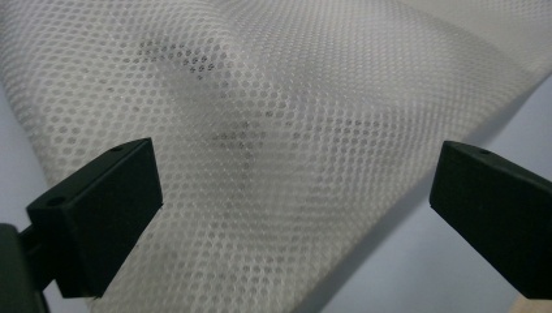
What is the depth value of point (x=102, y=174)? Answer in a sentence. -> The camera is 0.063 m from point (x=102, y=174).
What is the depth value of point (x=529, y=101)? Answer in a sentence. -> The camera is 0.176 m from point (x=529, y=101).
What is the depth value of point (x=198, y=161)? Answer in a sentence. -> The camera is 0.139 m from point (x=198, y=161).
